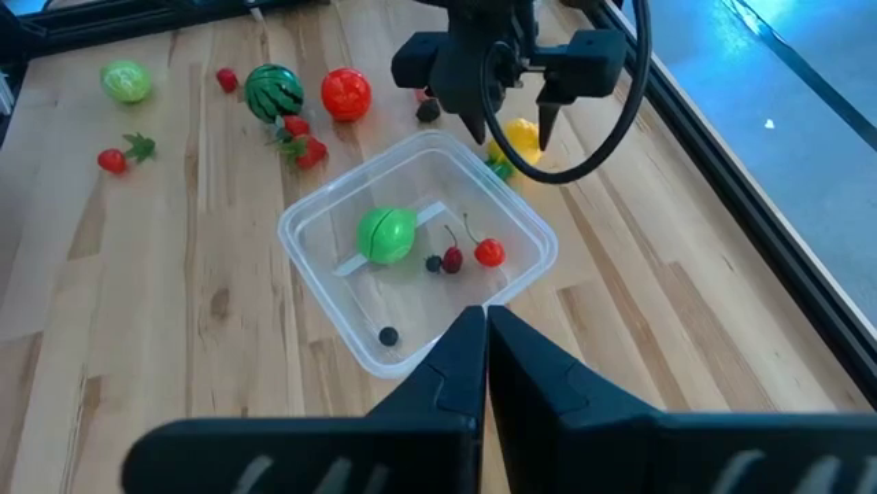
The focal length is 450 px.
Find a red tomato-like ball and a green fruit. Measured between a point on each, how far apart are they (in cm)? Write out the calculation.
Red tomato-like ball: at (346, 91), depth ≈ 47.2 cm
Green fruit: at (388, 225), depth ≈ 37.5 cm
Offset in the image plane ≈ 15.9 cm
Depth offset = 47.2 − 37.5 = 9.7 cm
Distance = √(offset in the image plane² + depth offset²) = √(15.9² + 9.7²) = 18.6 cm
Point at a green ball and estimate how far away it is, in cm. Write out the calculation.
Location: (126, 83)
Opposite edges: (125, 61), (125, 102)
Size in the image = 102 − 61 = 41 px
Real size ≈ 4.7 cm
Depth = focal length × real size / size in the image = 450 × 4.7 / 41 = 51.6 cm
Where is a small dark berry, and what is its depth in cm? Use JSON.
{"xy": [388, 336], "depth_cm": 36.4}
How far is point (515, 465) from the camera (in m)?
0.078
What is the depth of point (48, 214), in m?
0.456
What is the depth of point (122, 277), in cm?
41.3
